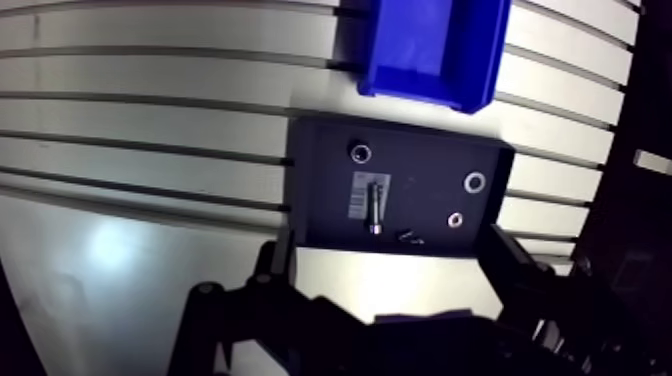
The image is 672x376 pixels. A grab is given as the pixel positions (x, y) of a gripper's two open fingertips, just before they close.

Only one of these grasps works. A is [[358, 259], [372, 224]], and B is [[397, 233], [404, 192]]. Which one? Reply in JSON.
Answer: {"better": "A", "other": "misses"}

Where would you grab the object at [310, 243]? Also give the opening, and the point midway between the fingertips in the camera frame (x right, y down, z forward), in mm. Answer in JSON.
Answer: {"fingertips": [[387, 260], [395, 227]], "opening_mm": 41, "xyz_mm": [73, 55, 396]}

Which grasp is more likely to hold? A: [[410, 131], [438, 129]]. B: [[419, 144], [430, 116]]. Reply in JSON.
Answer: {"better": "B", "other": "too_narrow"}

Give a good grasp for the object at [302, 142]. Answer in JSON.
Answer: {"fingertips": [[409, 141], [413, 114]]}

